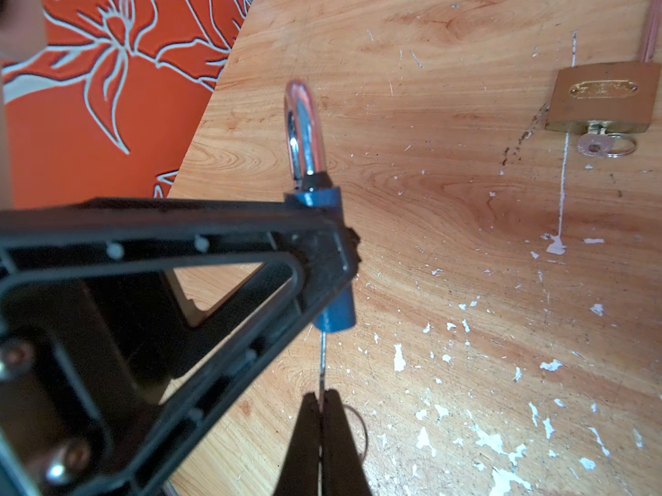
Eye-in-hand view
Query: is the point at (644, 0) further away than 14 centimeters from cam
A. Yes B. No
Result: A. Yes
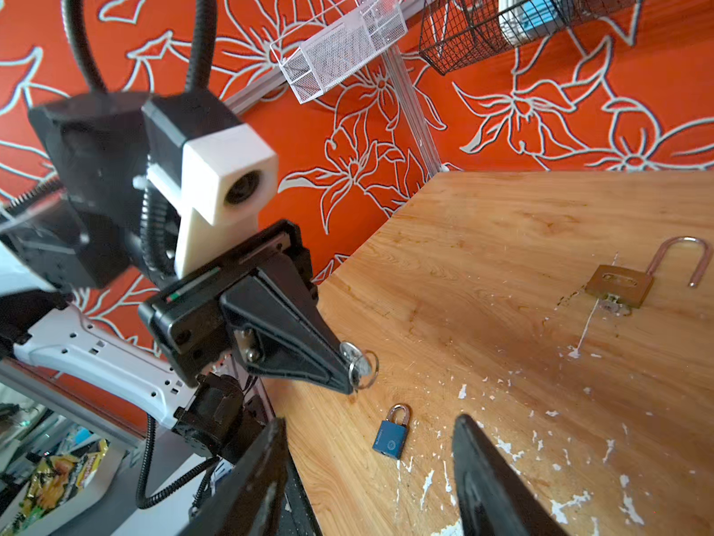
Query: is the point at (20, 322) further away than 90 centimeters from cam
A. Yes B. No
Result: B. No
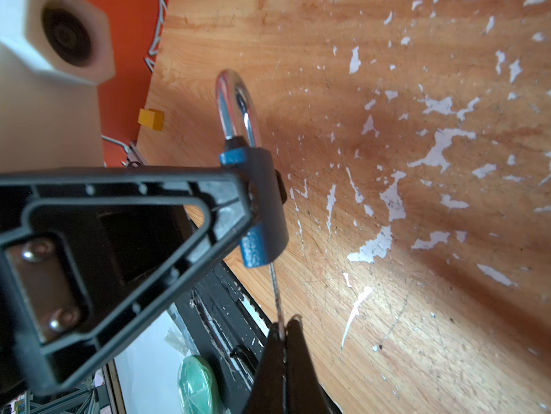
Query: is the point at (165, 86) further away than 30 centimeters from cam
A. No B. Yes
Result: B. Yes
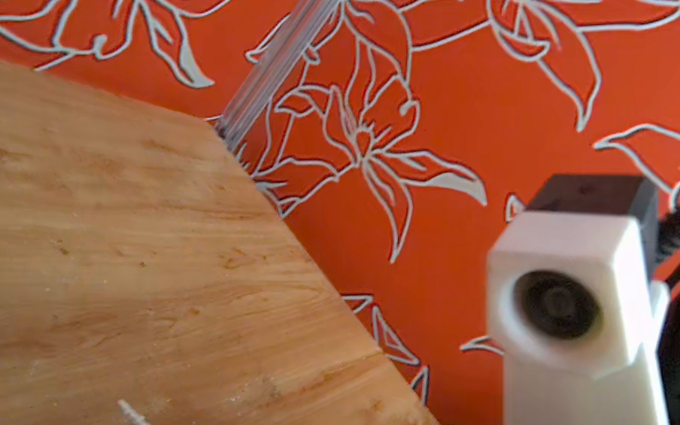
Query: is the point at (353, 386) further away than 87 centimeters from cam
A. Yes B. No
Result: B. No
